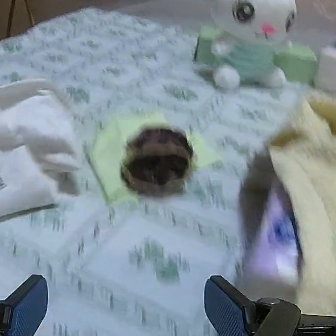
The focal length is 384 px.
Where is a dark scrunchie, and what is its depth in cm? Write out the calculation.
Location: (158, 161)
Endpoints: (152, 196), (162, 126)
Apparent span = √((162 − 152)² + (196 − 126)²) = 71 px
True span ≈ 5.7 cm
Distance = focal length × true span / apparent span = 384 × 5.7 / 71 = 30.8 cm
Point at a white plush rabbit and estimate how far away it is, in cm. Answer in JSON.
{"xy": [257, 28], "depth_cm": 41.8}
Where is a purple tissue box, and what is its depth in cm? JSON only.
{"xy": [275, 232], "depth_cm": 17.9}
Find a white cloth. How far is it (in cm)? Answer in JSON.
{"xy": [5, 170], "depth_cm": 25.8}
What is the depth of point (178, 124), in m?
0.387
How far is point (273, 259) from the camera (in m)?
0.164
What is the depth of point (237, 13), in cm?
41.1
